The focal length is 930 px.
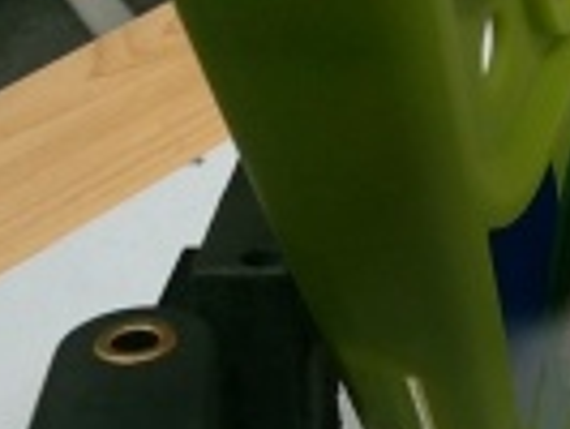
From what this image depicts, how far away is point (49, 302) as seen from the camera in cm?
23.3

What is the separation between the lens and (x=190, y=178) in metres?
0.252

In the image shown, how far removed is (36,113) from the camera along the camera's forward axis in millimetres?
316

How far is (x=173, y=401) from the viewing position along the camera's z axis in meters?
0.071

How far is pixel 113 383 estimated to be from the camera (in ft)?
0.239

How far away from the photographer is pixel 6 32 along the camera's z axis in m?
1.591

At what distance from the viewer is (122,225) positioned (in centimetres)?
24.6

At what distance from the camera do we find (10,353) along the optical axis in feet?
0.740
